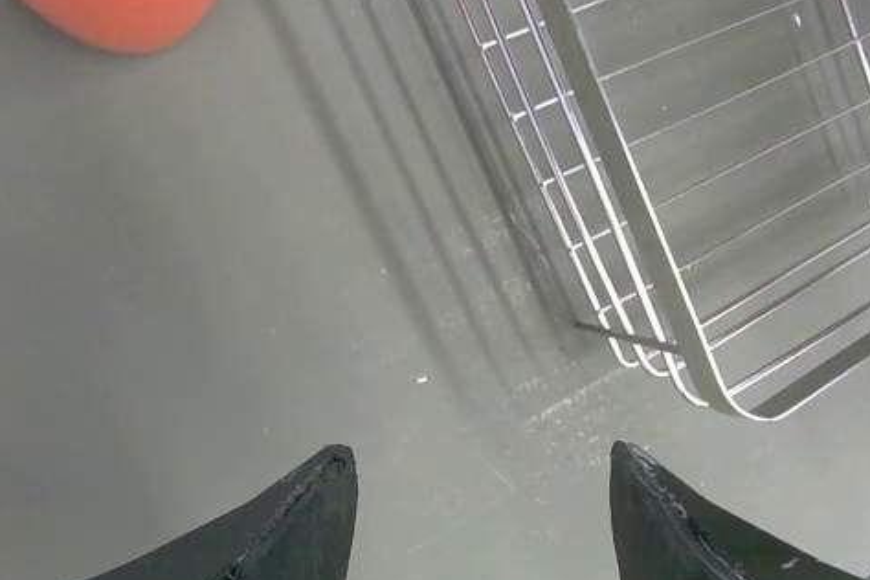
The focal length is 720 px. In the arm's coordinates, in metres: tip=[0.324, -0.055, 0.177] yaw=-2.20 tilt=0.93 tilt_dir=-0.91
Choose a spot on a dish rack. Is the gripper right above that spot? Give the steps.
Dish rack: at (779, 129)
Going straight down, the gripper lands at: (354, 419)
Error right in the picture ≈ 0.222 m
Error up in the picture ≈ 0.145 m
Picture right, in the arm's axes = (cos(yaw), sin(yaw)) = (cos(-2.20), sin(-2.20)) = (-0.589, -0.808)
Picture up, in the arm's axes = (-sin(yaw), cos(yaw)) = (0.808, -0.589)
Move = error right * picture right + error up * picture up = 0.222 * (-0.589, -0.808) + 0.145 * (0.808, -0.589) = (-0.014, -0.265) m
Goal = tip + move = (0.324, -0.055) + (-0.014, -0.265) = (0.310, -0.320) m
Length of the move = sqrt((-0.014)^2 + (-0.265)^2) = 0.265 m
Lined up (within 0.02 m)? 0.265 >= 0.02, so no
